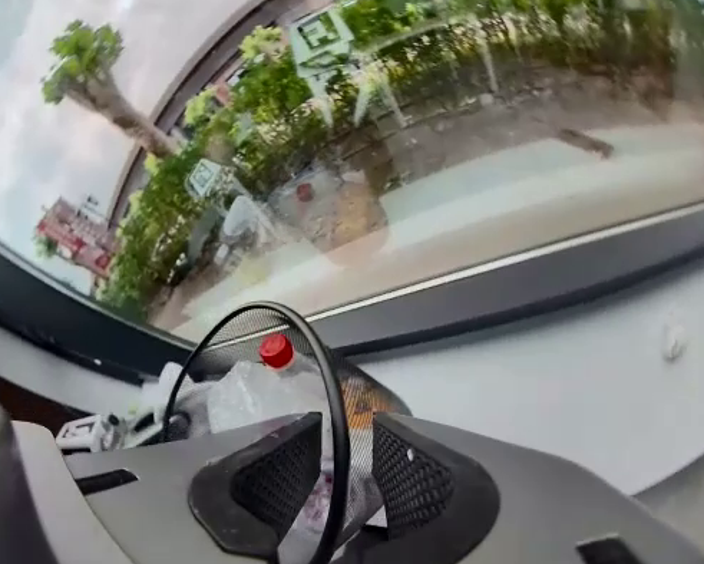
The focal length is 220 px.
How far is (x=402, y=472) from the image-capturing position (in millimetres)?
66

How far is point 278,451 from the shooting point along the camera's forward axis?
6.3 centimetres

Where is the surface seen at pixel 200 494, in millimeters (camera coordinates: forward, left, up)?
(33, 41, -56)

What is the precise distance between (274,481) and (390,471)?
0.05 meters

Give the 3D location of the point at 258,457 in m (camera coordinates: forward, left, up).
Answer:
(0.055, 0.031, -0.058)

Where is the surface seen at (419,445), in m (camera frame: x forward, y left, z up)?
(0.063, -0.025, -0.057)

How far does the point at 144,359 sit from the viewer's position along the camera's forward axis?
39.0cm

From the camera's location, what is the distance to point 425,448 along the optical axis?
0.199 feet

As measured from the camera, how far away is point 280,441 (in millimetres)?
68

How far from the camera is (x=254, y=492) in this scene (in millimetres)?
49

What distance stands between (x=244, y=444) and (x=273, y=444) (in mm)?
11

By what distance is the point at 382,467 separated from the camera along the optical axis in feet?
0.26

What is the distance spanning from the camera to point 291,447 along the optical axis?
2.79 inches

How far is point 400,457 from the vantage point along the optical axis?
0.225 ft
